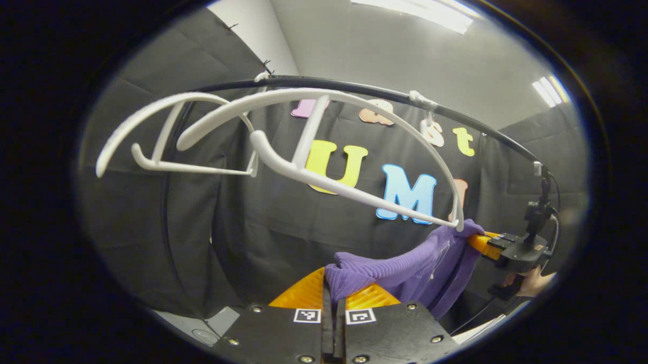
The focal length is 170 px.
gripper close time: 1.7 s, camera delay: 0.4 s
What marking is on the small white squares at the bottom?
Black square marker patterns
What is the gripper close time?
1.7 s
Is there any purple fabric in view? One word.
Yes
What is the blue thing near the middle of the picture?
A letter M
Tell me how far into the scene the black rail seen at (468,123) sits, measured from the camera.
195 mm
